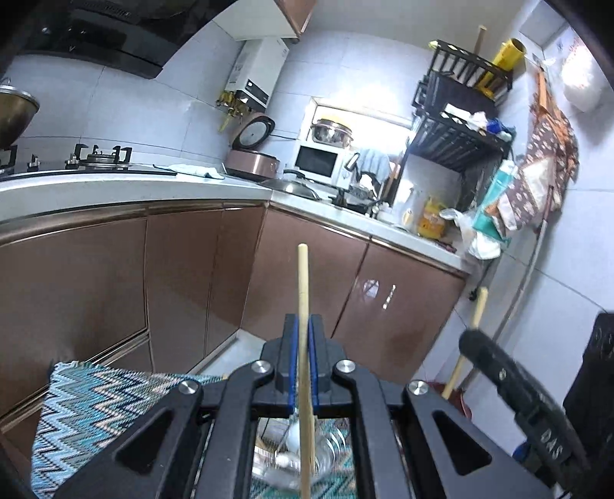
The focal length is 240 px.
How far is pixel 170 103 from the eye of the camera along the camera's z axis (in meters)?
0.79

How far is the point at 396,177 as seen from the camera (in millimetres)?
1260

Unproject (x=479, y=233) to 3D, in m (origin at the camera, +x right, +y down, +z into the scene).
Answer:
(0.553, -0.078, 0.592)

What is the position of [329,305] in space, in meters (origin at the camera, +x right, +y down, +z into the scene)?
(0.107, 0.199, 0.982)

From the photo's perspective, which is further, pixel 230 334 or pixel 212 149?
pixel 212 149

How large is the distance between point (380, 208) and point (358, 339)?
0.71 metres

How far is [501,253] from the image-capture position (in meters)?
0.59

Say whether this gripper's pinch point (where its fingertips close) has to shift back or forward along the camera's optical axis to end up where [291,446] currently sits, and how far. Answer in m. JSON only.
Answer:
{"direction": "forward", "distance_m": 0.076}

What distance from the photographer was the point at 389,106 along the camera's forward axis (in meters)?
1.21

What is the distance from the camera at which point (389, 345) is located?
0.95 meters

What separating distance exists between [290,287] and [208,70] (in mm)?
1212

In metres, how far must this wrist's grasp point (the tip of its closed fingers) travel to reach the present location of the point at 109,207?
0.41

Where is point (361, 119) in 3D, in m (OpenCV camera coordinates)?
(0.384, -0.934, 1.349)

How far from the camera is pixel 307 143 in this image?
1.37 m

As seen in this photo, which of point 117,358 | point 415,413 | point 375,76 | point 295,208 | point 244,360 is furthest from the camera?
point 375,76

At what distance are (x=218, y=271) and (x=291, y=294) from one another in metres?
0.36

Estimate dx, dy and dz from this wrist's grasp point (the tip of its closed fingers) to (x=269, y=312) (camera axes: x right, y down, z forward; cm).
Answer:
(-16.0, 21.5, 94.6)

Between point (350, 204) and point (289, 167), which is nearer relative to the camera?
point (350, 204)

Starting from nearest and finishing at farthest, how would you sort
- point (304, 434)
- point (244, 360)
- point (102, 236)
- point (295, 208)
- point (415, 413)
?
point (415, 413) < point (304, 434) < point (102, 236) < point (295, 208) < point (244, 360)

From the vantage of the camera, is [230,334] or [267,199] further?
[230,334]

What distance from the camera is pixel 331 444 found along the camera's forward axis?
32.3 cm

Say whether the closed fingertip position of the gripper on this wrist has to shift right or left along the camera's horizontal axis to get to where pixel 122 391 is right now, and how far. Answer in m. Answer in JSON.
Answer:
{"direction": "left", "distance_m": 0.323}

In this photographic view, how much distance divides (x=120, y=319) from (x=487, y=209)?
40.28 inches

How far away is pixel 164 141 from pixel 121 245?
0.79m

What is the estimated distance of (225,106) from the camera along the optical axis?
3.689 feet

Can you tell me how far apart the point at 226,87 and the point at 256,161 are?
1.628 feet

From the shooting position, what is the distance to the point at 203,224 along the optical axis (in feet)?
2.03
